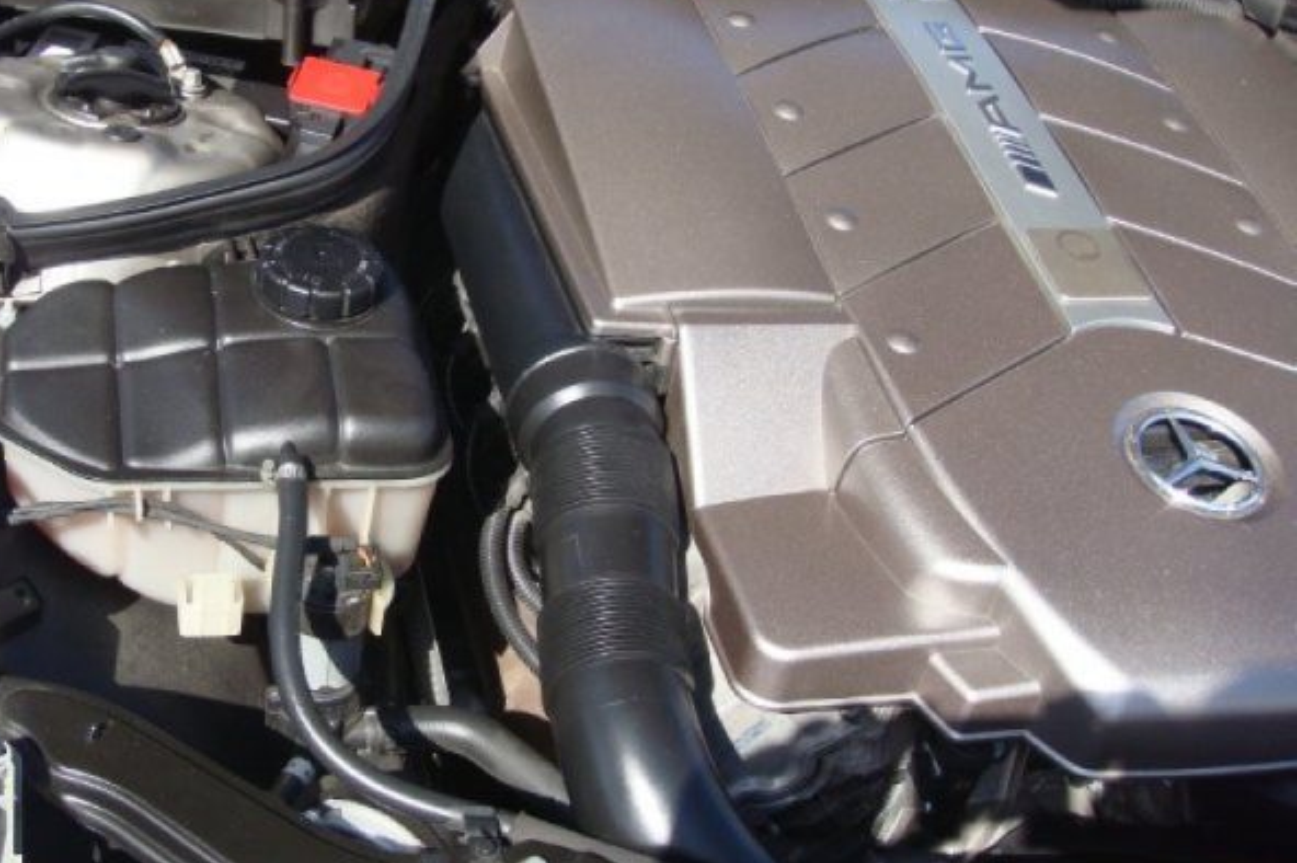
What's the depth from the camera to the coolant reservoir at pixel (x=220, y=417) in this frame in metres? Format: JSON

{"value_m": 1.49}

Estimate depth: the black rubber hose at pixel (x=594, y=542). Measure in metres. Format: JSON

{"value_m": 1.44}

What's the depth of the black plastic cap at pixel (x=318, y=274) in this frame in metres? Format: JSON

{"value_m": 1.55}

